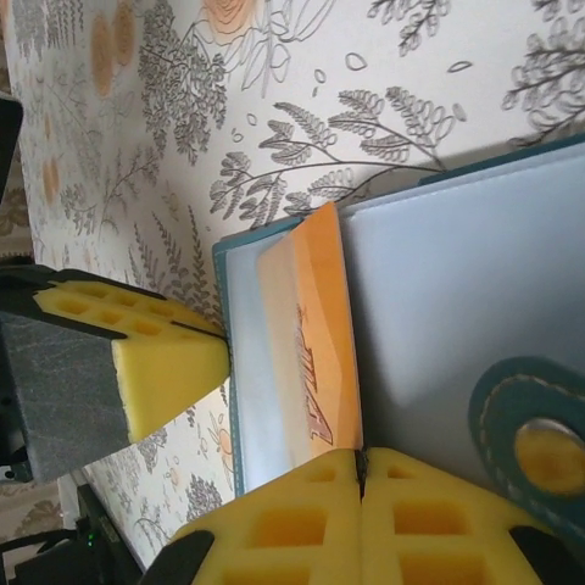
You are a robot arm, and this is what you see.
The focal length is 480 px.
The orange-tan card, left of the hand or right of it?
Left.
I want to know how far the orange-tan card is from the camera. Round it.
Roughly 11 centimeters.
